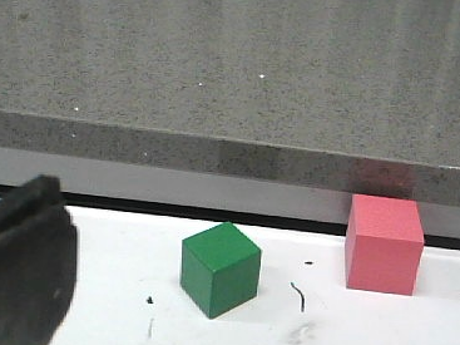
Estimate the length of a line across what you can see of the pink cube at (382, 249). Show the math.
True size ≈ 8.1 cm
Opposite edges: (378, 291), (389, 199)
Apparent size = √((389 − 378)² + (291 − 199)²) = 93 px
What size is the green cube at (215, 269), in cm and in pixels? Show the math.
True size ≈ 7.1 cm
Opposite edges: (183, 286), (258, 248)
Apparent size = √((258 − 183)² + (286 − 248)²) = 84 px
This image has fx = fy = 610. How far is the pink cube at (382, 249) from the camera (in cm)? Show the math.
Depth = focal length × true size / apparent size = 610 × 8.1 / 93 = 53.1 cm
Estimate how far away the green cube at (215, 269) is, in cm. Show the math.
Depth = focal length × true size / apparent size = 610 × 7.1 / 84 = 51.6 cm
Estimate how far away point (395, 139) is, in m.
0.608
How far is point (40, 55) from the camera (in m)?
0.684
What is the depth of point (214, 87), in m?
0.666
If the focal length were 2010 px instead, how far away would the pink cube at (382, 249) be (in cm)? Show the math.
Depth = focal length × true size / apparent size = 2010 × 8.1 / 93 = 175.1 cm
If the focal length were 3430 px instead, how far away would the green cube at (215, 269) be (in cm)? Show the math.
Depth = focal length × true size / apparent size = 3430 × 7.1 / 84 = 289.9 cm
